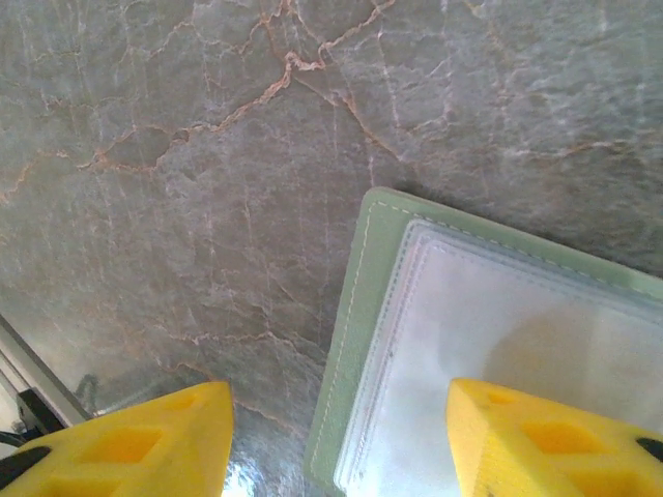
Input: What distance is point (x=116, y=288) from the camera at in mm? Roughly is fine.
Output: Roughly 211mm
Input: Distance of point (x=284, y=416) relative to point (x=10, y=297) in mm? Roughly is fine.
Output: Roughly 302mm
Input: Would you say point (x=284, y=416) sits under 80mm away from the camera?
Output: No
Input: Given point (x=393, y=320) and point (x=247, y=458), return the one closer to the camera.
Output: Point (x=393, y=320)
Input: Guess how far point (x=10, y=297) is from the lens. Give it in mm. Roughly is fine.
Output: Roughly 327mm
